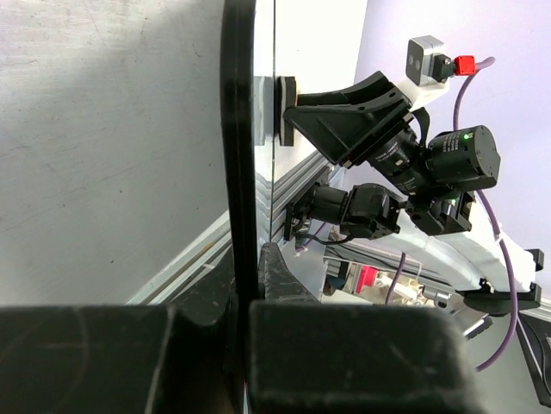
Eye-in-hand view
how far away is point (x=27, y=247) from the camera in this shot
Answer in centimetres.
15.8 centimetres.
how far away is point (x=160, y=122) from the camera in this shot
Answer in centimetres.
21.9 centimetres.
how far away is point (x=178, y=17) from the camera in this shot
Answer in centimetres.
20.9 centimetres.
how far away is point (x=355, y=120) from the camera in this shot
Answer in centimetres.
35.6 centimetres.
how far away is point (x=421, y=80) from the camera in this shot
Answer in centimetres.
35.6 centimetres.
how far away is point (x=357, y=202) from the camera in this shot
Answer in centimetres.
54.5 centimetres.
